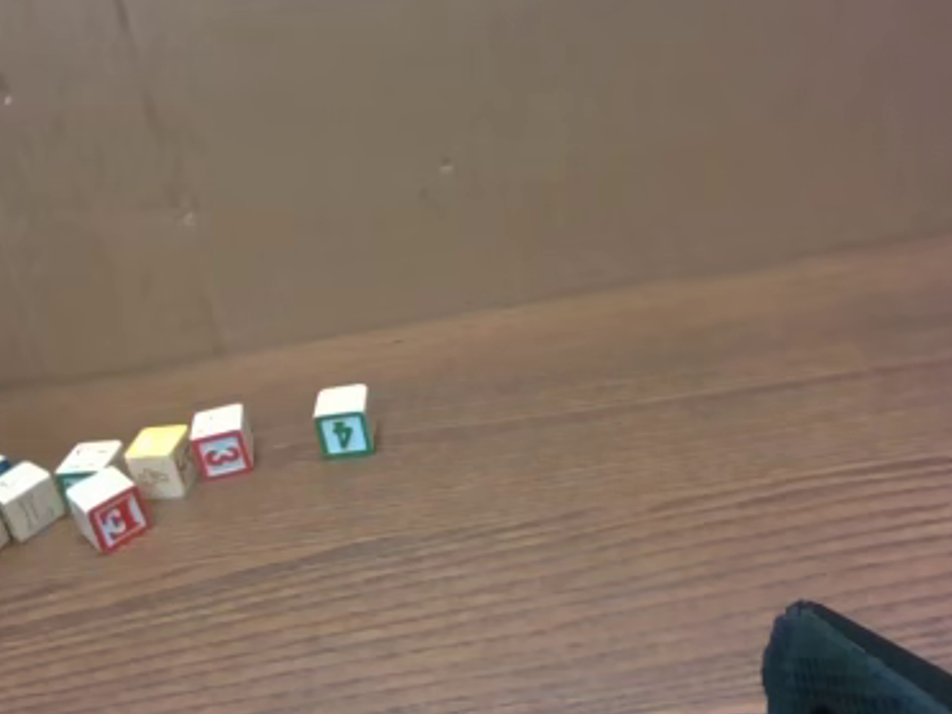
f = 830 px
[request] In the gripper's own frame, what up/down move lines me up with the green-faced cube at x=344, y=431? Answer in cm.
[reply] down 17.6
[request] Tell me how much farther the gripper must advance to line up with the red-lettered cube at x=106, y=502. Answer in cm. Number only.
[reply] 28.9
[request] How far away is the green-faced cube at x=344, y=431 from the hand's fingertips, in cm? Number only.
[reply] 38.3
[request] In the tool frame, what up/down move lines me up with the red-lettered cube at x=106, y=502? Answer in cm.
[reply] down 19.0
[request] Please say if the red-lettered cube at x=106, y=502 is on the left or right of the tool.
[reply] left
